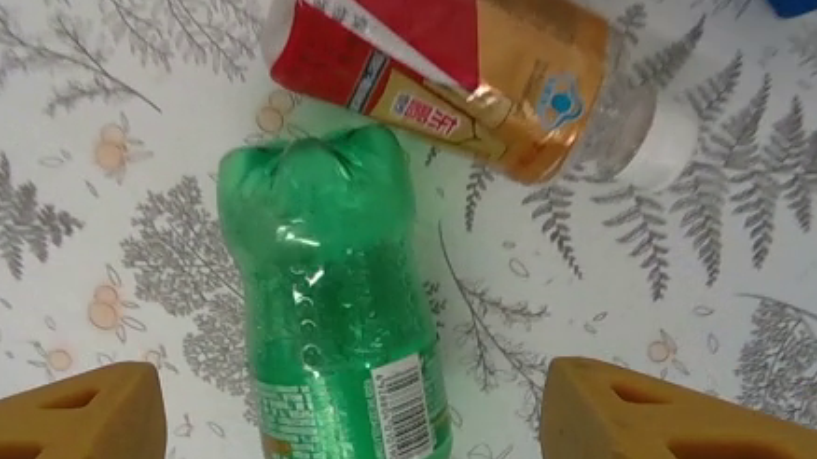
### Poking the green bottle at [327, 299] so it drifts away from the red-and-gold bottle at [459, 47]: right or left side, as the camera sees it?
right

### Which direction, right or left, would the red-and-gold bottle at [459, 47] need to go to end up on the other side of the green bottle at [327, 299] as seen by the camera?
left

